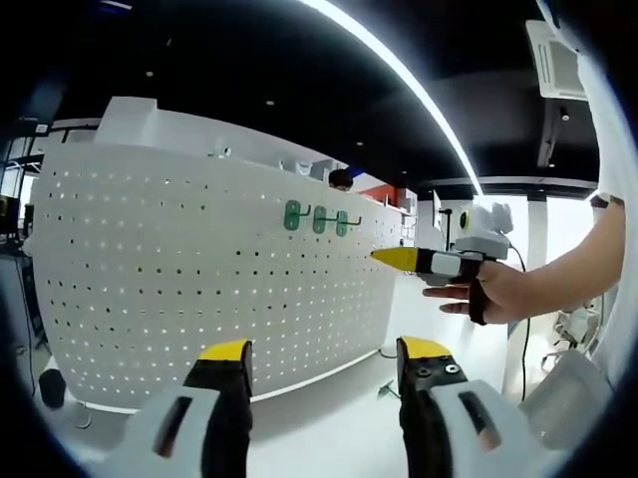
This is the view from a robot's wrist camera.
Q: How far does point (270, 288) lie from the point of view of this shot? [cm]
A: Somewhere near 28.9 centimetres.
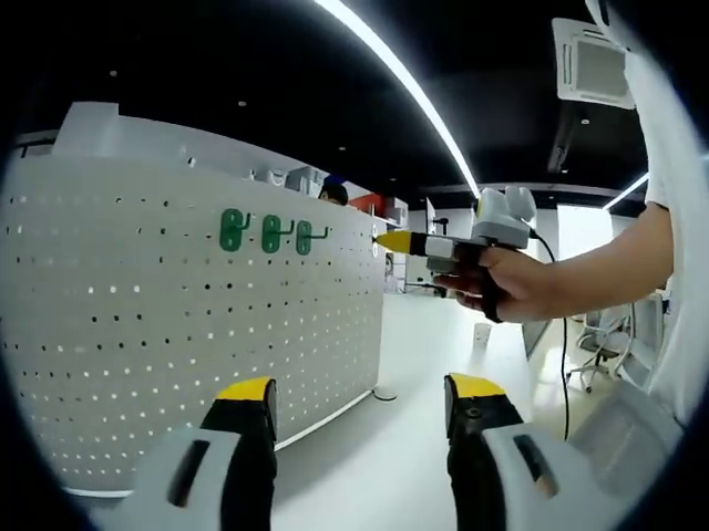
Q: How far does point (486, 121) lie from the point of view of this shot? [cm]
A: Somewhere near 224.2 centimetres.
